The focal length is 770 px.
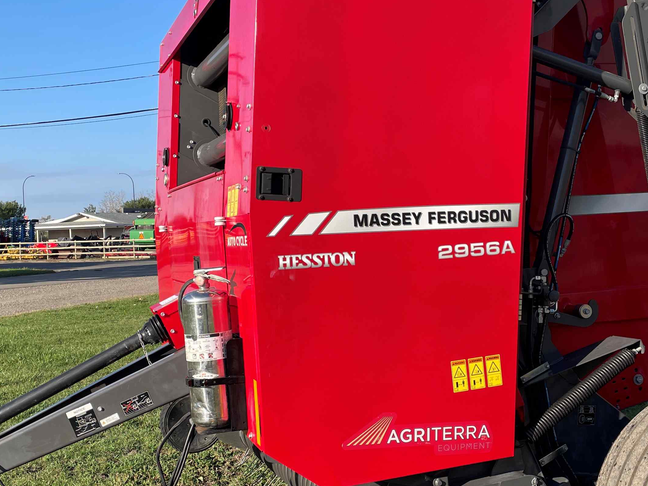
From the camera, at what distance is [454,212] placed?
2.76m

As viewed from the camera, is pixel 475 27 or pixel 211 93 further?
pixel 211 93

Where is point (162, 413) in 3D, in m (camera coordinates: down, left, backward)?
(1.20, 1.13, -5.38)

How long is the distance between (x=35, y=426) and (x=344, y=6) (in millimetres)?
2150

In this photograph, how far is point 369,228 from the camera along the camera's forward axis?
105 inches

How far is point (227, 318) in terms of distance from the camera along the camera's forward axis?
289 centimetres

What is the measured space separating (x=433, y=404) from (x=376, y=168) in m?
0.88

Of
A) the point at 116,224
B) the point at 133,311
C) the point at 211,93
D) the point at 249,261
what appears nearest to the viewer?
the point at 249,261

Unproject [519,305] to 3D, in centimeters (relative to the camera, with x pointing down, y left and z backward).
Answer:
(24, -73, -287)

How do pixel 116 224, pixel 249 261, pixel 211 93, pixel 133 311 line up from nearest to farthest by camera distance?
pixel 249 261 < pixel 211 93 < pixel 133 311 < pixel 116 224

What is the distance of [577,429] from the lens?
340cm

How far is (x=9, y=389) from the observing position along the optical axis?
8.11m

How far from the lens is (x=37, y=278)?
84.7 feet

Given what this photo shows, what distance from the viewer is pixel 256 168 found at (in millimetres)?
2569

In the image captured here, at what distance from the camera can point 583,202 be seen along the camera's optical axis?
11.4 feet

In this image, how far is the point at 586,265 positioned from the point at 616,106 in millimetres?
735

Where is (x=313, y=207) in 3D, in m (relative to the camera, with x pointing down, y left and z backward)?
(-0.12, 0.03, -2.62)

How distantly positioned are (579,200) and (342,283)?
1.38 m

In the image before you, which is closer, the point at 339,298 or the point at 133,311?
the point at 339,298

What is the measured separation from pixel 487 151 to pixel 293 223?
2.54 ft

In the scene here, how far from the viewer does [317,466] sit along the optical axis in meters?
2.67

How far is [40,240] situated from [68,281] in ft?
186
